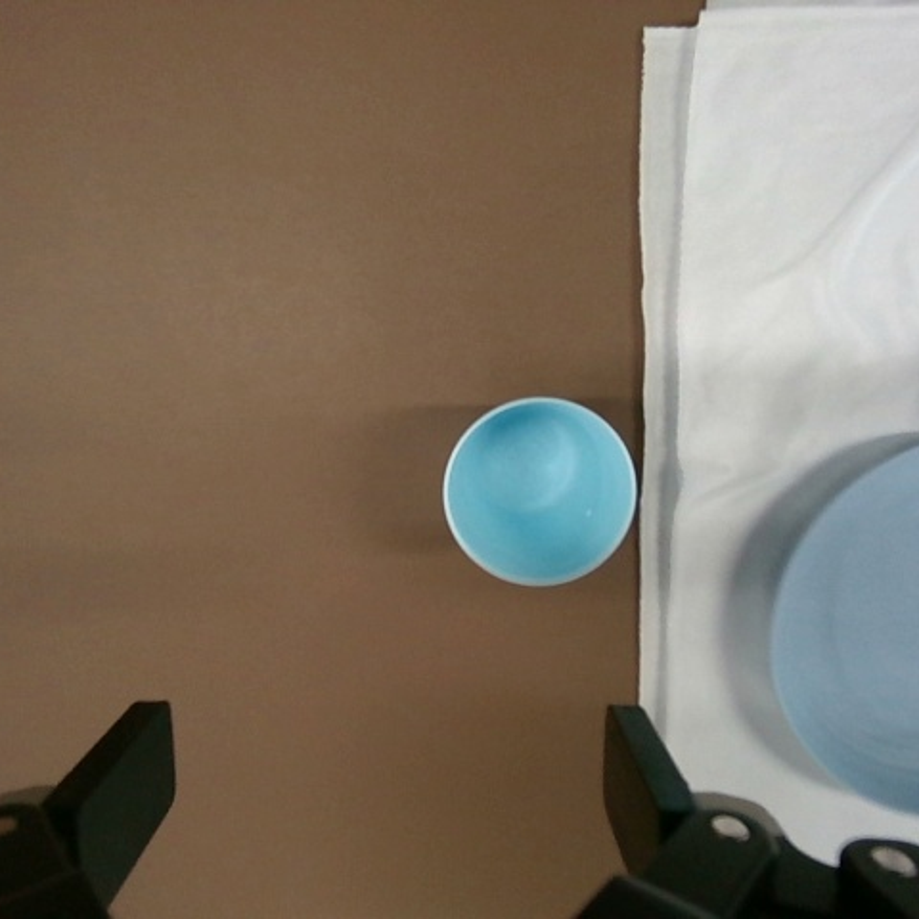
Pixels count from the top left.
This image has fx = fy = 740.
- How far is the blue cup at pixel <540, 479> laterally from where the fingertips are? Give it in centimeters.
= right: 6.3
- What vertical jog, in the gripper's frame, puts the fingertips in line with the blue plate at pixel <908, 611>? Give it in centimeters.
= down: 2.9
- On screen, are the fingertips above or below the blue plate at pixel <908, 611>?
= below
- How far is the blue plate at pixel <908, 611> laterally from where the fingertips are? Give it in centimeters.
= right: 25.1
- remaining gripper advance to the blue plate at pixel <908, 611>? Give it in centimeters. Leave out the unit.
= 20.8
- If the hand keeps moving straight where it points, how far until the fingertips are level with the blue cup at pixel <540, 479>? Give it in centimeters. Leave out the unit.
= 21.5
